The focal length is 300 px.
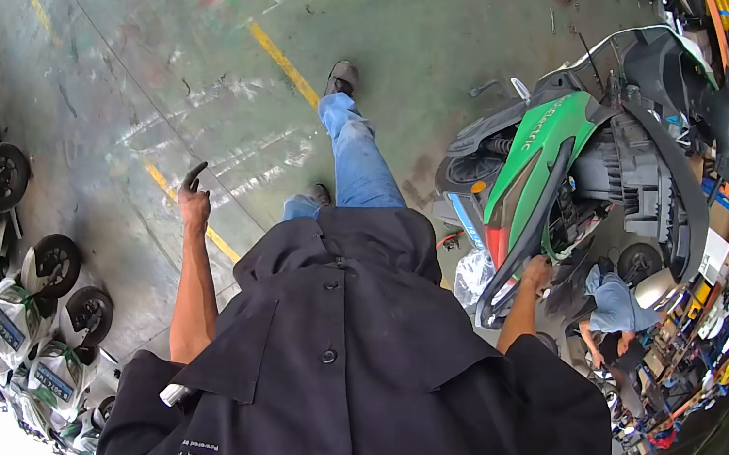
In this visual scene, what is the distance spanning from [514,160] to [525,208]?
17.5cm

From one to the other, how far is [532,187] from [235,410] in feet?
2.508

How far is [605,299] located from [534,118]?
1.630 m

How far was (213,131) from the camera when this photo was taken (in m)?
1.172

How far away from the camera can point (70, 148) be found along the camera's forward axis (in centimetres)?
99.4

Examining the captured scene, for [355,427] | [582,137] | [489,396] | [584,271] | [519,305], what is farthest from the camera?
[584,271]

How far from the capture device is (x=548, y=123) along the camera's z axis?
726 mm

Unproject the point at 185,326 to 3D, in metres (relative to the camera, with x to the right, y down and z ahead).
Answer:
(-0.253, 0.145, 0.357)

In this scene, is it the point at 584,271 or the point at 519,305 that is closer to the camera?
the point at 519,305

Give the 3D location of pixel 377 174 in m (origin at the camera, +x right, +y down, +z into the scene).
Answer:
(0.029, -0.120, 0.672)

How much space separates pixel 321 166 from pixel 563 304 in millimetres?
1813

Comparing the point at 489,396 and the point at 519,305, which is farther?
the point at 519,305

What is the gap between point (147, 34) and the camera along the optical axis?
2.903 ft

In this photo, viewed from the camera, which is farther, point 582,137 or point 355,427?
point 582,137

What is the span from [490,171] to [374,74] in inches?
25.40

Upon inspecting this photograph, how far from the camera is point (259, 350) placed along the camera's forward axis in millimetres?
228

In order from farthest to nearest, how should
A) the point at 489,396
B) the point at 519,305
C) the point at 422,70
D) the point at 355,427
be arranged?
1. the point at 422,70
2. the point at 519,305
3. the point at 489,396
4. the point at 355,427

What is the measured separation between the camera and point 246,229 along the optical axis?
1.402 meters

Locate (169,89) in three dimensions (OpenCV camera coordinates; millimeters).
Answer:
(-867, -637, 1041)

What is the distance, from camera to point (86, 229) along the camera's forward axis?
123.7 cm

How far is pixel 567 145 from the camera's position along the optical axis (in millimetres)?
647

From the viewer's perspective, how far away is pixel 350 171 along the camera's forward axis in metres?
0.712

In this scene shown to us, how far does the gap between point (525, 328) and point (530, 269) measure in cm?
19.9
